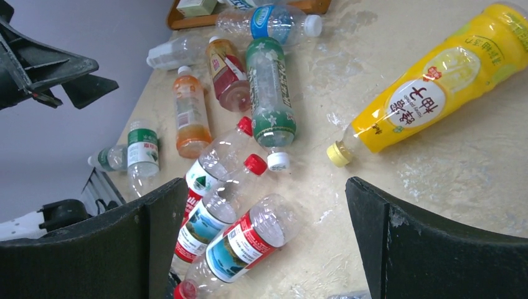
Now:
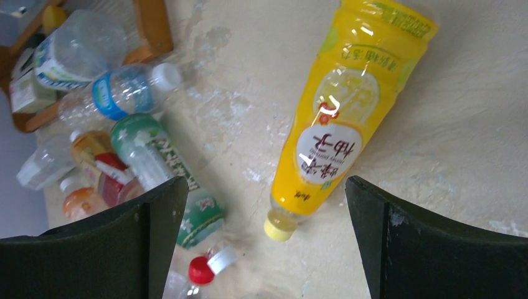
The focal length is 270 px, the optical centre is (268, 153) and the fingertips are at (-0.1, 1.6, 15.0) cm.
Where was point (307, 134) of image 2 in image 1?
[408, 84]
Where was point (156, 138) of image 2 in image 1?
[280, 61]
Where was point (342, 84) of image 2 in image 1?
[455, 58]
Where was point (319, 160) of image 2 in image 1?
[406, 105]
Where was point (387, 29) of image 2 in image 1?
[508, 34]
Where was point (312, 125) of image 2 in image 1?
[416, 79]
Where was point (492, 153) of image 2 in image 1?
out of view
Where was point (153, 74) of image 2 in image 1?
[306, 18]
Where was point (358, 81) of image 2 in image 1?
[468, 59]
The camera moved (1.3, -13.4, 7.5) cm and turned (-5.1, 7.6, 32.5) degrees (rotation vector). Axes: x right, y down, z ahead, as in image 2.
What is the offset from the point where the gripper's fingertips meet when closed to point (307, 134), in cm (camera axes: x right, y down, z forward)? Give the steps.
Match in image 1: (408, 84)
Lens distortion: small
Without the rotation = (408, 84) rotated by (5.1, -7.6, -32.5) degrees = (308, 8)
Disparity in y = 8 - 134 = -126 px
Pixels from centre = 8 - 153 = -145 px
Depth = (focal length × move down - pixels from centre × move ahead) / disparity = (270 × (-13.4) - (-145) × 7.5) / (-126) = (-3618 - (-1087.5)) / (-126) = -2530.5 / (-126) = 20.1 cm
Right of the camera = (x - centre x) × depth / focal length = (307 - 268) × 20.1 / 270 = 2.9 cm
Down from the camera = (y - centre y) × depth / focal length = (134 - 153) × 20.1 / 270 = -1.4 cm
From the fingertips = (right, down, depth) - fingertips = (2.9, -1.4, 20.1) - (-0.1, 1.6, 15.0) = (3.0, -3.0, 5.1) cm
Between the fingers? no
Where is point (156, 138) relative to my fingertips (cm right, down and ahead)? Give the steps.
Match in image 1: (280, 61)
Lens distortion: small
Without the rotation = (280, 61) rotated by (5.1, -7.6, -32.5) degrees = (185, 51)
Disparity in y = 51 - 138 = -87 px
Pixels from centre = 51 - 153 = -102 px
Depth = (focal length × move down - pixels from centre × move ahead) / disparity = (270 × (-13.4) - (-102) × 7.5) / (-87) = (-3618 - (-765)) / (-87) = -2853 / (-87) = 32.8 cm
Right of the camera ≈ -13.8 cm
Down from the camera ≈ -1.8 cm
From the fingertips = (right, down, depth) - fingertips = (-13.8, -1.8, 32.8) - (-0.1, 1.6, 15.0) = (-13.7, -3.4, 17.8) cm
Between the fingers? no
